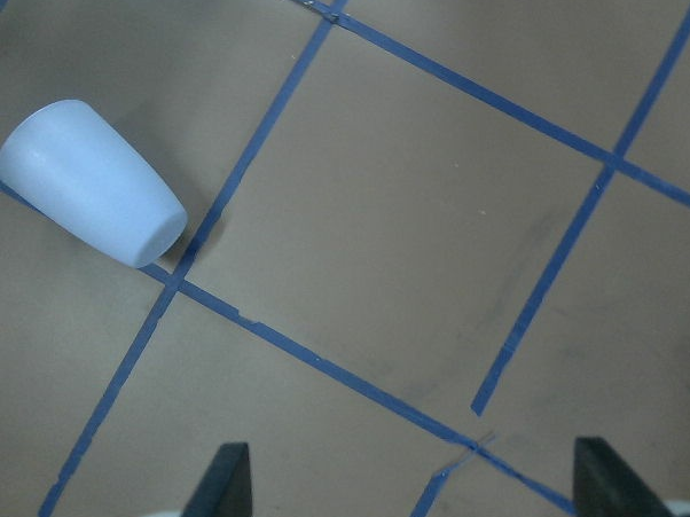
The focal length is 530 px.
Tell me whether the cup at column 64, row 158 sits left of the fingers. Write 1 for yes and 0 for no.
1
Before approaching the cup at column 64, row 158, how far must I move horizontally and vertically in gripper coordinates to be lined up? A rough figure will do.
left: 0.21 m; up: 0.10 m
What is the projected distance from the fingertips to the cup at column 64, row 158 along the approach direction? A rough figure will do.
0.19 m
